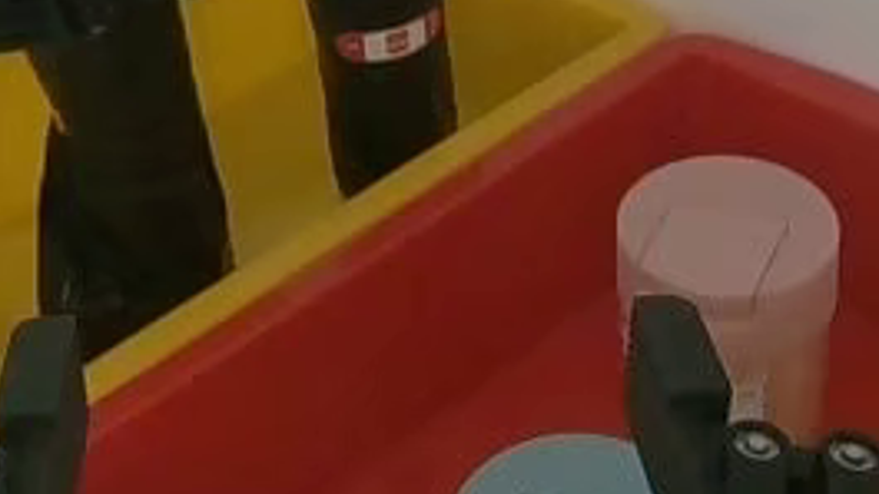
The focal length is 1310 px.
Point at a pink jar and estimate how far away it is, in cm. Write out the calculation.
Pixel: (724, 253)
Edge pixels: (619, 274), (835, 305)
Apparent span = sqrt((835 - 619)**2 + (305 - 274)**2) = 218 px
Actual span ~ 4.7 cm
Distance = focal length * actual span / apparent span = 1310 * 4.7 / 218 = 28.2 cm
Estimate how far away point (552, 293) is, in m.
0.374
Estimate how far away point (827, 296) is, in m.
0.286
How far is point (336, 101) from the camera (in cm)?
41.5
